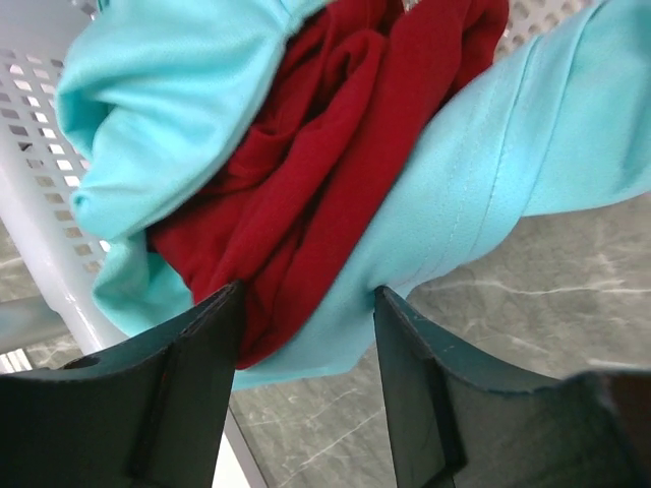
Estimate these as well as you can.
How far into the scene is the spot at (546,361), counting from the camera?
About 237 mm from the camera.
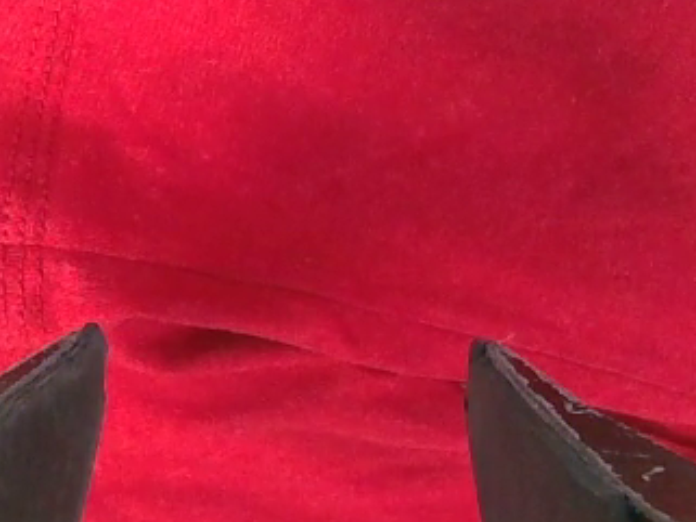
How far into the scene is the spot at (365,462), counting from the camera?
About 241 mm from the camera.
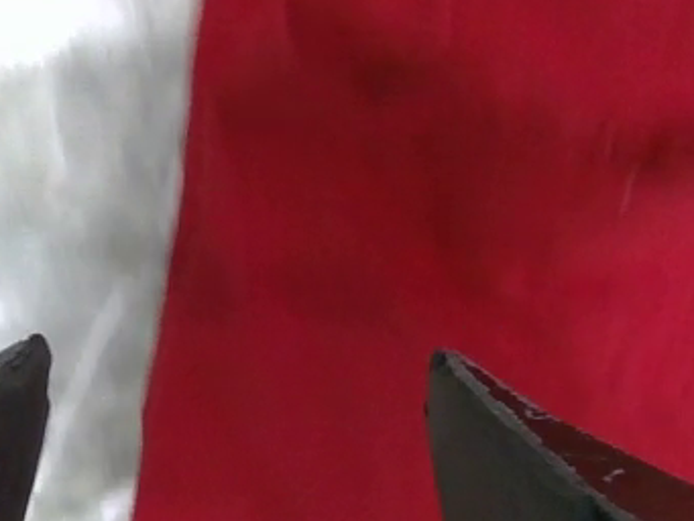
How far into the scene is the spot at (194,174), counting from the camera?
About 241 mm from the camera.
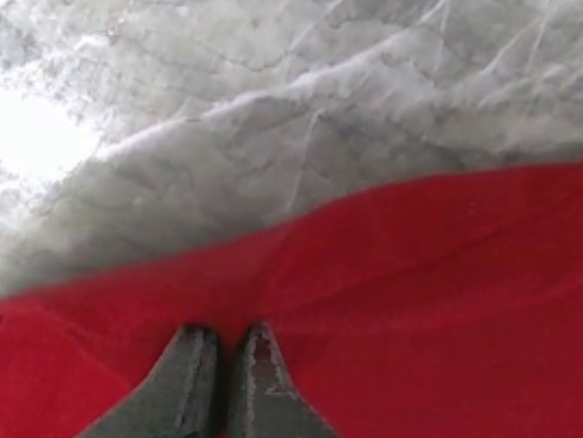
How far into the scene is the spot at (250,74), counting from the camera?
About 208 mm from the camera.
